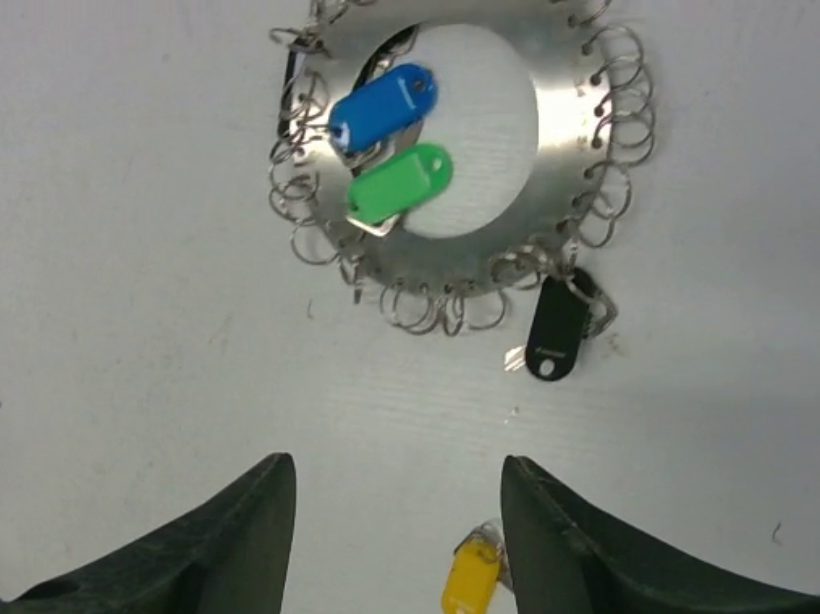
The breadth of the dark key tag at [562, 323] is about two centimetres.
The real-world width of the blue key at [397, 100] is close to two centimetres.
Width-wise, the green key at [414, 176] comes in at two centimetres.
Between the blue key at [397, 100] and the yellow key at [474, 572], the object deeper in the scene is the yellow key.
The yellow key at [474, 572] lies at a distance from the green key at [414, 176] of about nineteen centimetres.
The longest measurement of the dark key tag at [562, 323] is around five centimetres.
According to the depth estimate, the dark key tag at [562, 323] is twenty-six centimetres from the camera.
